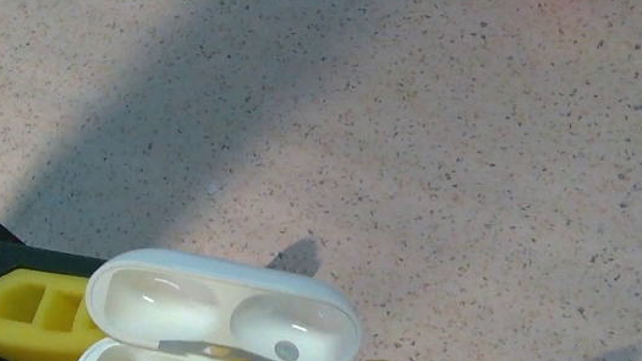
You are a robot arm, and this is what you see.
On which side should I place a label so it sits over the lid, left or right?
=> left
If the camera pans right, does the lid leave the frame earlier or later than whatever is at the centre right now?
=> earlier
